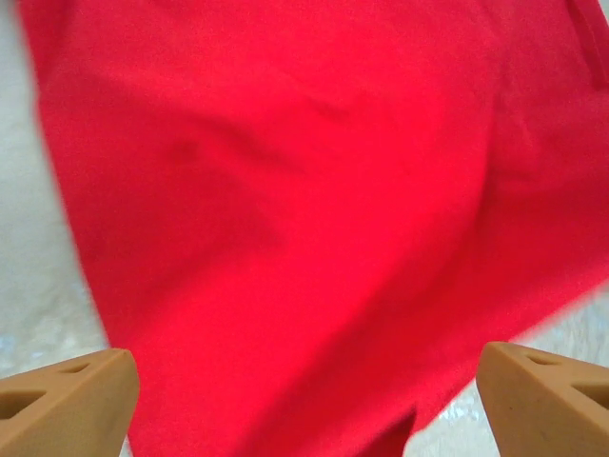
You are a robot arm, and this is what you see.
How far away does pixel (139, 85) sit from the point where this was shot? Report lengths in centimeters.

Pixel (139, 85) sits about 20.4 centimeters away.

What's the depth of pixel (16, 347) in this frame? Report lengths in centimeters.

Its depth is about 18.1 centimeters.

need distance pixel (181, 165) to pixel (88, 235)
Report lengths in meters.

The distance is about 0.061 meters.

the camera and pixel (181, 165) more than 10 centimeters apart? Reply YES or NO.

YES

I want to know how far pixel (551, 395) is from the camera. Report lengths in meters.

Pixel (551, 395) sits about 0.067 meters away.

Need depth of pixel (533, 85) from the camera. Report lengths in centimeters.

I'd say 29.0 centimeters.

